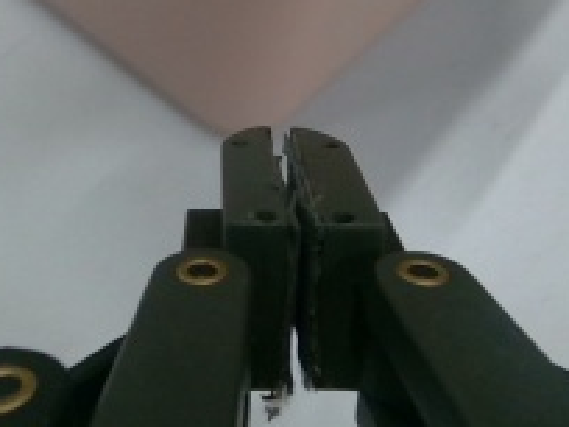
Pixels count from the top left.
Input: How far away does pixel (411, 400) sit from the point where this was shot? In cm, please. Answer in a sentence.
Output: In camera coordinates, pixel (411, 400) has a depth of 7 centimetres.
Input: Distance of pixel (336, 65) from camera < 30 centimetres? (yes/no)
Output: yes
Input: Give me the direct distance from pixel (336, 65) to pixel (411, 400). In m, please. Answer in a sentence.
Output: The 3D distance between pixel (336, 65) and pixel (411, 400) comes to 0.15 metres.
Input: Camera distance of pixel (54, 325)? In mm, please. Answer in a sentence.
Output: The range from the camera to pixel (54, 325) is 154 millimetres.
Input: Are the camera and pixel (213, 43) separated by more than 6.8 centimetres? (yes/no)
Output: yes
